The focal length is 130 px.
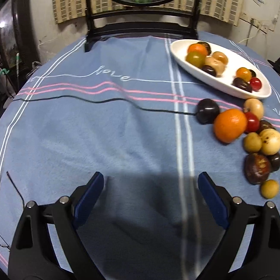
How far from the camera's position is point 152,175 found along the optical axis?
5.02 inches

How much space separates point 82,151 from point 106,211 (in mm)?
72

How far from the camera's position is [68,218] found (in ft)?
0.184

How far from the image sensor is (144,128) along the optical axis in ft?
0.512

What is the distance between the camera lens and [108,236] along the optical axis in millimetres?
95

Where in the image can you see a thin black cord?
[81,99]

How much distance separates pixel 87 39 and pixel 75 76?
0.658ft

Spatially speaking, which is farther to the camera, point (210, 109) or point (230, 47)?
point (230, 47)

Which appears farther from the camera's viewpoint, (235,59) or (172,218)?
(235,59)

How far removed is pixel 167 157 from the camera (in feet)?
0.455

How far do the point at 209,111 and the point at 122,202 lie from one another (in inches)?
5.70

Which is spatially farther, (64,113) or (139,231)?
(64,113)

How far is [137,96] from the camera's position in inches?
7.35

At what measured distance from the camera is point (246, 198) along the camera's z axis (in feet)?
0.342

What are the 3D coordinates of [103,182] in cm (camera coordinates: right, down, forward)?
(-3.3, 3.8, 11.3)

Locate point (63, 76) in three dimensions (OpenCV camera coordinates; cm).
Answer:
(-16.6, -13.2, 22.3)

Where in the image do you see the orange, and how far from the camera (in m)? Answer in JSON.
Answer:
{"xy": [229, 125], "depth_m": 0.121}

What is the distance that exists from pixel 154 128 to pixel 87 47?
1.156 feet

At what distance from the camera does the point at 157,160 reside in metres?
0.136
